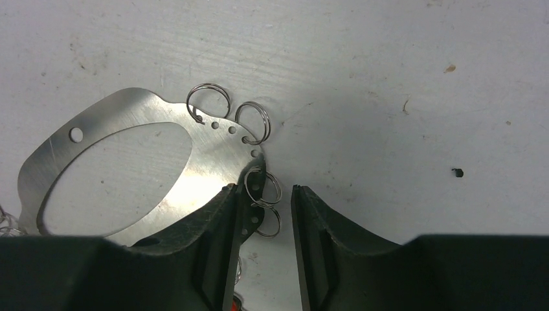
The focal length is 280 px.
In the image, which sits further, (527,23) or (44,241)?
(527,23)

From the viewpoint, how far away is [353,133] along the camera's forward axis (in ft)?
0.504

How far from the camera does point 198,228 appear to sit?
0.085 metres

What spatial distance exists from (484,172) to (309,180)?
9.7 centimetres

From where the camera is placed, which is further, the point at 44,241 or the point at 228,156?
the point at 228,156

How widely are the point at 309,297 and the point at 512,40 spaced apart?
159 mm

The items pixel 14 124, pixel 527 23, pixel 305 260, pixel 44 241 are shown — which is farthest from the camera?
pixel 14 124

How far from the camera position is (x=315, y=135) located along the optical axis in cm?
15.5

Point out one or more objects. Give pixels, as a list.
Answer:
- keyring (266,123)

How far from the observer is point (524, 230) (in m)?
0.158

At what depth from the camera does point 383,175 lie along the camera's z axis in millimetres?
157

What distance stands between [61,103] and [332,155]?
0.519 feet

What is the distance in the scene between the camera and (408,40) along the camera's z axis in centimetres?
14.3

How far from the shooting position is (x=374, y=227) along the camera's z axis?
0.163m

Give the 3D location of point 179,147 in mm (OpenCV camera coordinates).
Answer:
(-54, -4, 161)

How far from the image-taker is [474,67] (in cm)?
14.4

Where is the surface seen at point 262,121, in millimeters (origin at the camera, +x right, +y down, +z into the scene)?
(-5, -19, 156)

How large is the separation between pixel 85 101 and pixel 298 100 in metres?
0.122
